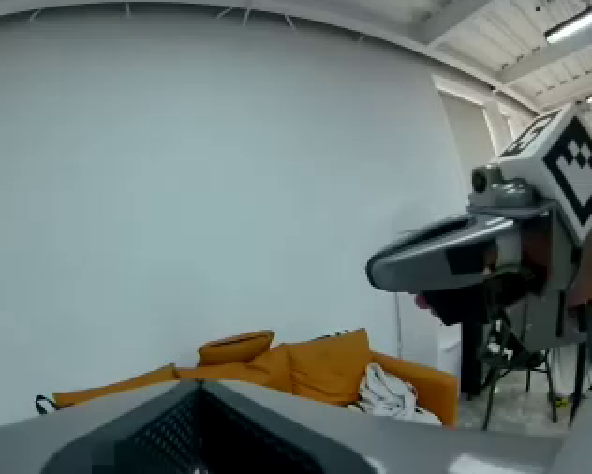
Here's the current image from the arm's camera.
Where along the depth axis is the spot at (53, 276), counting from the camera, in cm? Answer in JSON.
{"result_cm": 97.3}
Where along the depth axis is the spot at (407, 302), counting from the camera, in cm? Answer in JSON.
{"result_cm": 191.2}
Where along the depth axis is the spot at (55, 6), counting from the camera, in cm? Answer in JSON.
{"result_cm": 97.2}
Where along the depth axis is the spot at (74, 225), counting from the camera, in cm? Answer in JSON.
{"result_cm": 105.1}
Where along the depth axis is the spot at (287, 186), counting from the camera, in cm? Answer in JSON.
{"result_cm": 166.5}
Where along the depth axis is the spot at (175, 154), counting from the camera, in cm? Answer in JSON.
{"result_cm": 135.1}
